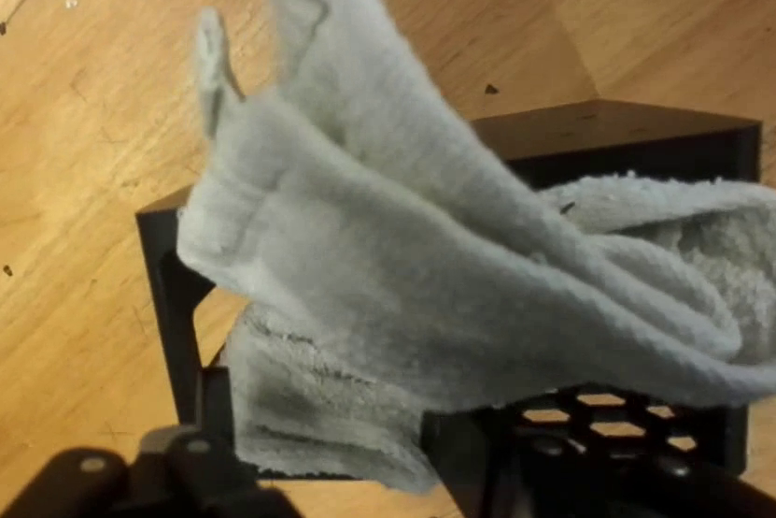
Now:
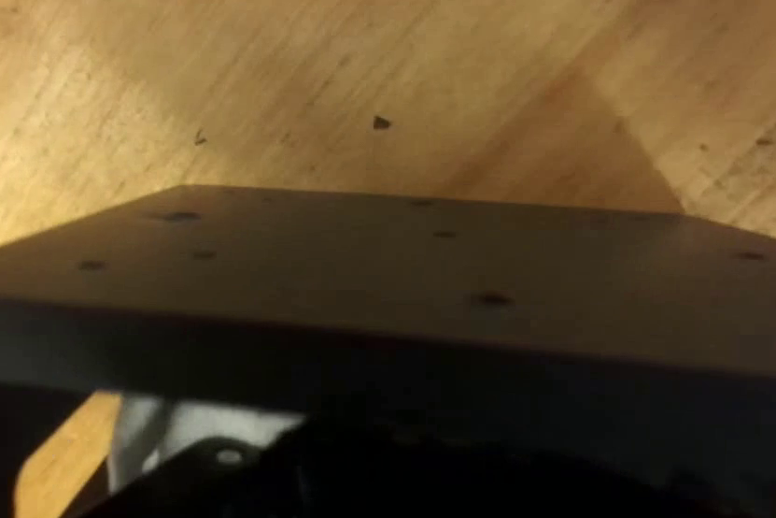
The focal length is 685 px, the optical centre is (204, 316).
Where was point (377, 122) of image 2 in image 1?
[488, 88]
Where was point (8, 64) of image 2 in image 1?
[220, 6]
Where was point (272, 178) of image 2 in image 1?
hidden
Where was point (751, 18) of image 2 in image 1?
[768, 53]
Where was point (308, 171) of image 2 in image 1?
hidden
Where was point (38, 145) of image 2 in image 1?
[230, 70]
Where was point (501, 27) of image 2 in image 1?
[592, 33]
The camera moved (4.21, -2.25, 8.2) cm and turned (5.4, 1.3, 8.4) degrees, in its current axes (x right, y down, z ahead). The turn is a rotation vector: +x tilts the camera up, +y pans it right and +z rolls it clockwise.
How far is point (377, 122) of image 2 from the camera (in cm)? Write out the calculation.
Same point in image 1: (488, 88)
Lens distortion: small
Without the rotation = (488, 88) rotated by (-5.4, -1.3, -8.4) degrees = (432, 123)
Disparity in x = 432 - 377 = 55 px
Pixels from centre = 432 - 204 = 228 px
Depth = (focal length · move right - pixels from centre · move ahead) / disparity = (685 · 4.21 - 228 · 8.2) / 55 = (2883.85 - 1869.6) / 55 = 1014.25 / 55 = 18.4 cm
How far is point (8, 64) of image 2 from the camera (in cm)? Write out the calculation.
Same point in image 1: (220, 6)
Lens distortion: small
Without the rotation = (220, 6) rotated by (-5.4, -1.3, -8.4) degrees = (165, 83)
Disparity in x = 165 - 8 = 157 px
Pixels from centre = 165 - 204 = -39 px
Depth = (focal length · move right - pixels from centre · move ahead) / disparity = (685 · 4.21 - (-39) · 8.2) / 157 = (2883.85 - (-319.8)) / 157 = 3203.65 / 157 = 20.4 cm
